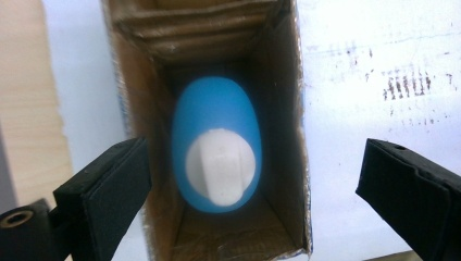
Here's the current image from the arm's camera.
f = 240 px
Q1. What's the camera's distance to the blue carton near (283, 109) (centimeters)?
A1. About 15.8 centimeters

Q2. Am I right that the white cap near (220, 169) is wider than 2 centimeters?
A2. Yep

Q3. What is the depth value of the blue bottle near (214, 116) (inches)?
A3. About 4.8 inches

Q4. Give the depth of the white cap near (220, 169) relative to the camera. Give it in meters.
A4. About 0.108 meters

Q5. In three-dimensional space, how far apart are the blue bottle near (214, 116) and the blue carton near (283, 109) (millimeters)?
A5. About 56 millimeters

